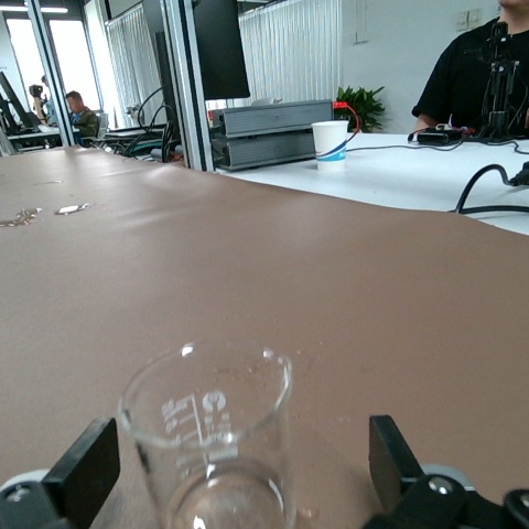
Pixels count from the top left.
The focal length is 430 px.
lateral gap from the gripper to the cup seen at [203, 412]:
2.2 cm left
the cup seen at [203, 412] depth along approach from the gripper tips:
3.4 cm
